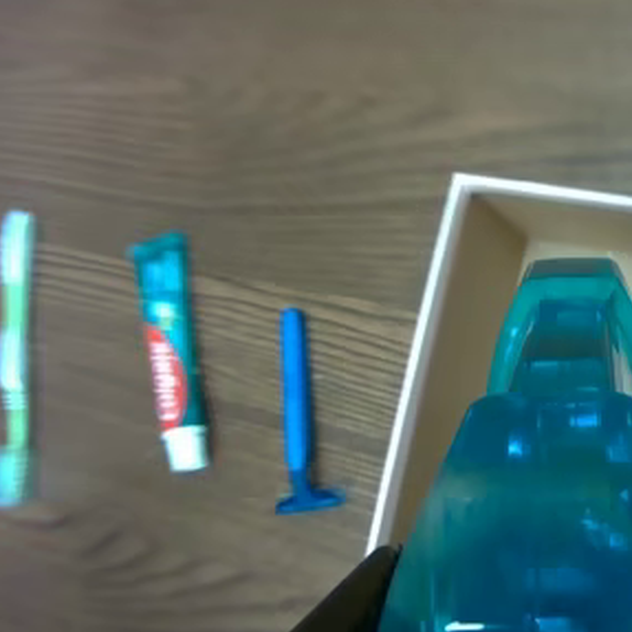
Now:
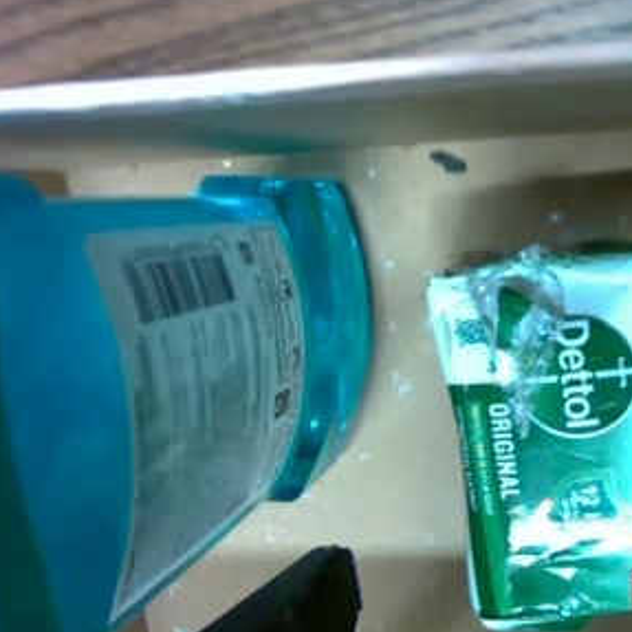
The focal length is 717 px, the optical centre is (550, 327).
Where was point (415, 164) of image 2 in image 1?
out of view
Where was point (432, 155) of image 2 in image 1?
out of view
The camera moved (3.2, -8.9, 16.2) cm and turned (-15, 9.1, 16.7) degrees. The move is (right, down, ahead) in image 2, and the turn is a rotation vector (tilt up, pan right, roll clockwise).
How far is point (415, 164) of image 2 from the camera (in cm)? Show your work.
Match in image 1: out of view, so can't triangulate
Depth ≈ 18.1 cm
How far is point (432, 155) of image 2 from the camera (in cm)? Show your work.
Match in image 1: out of view, so can't triangulate
Depth ≈ 18.0 cm
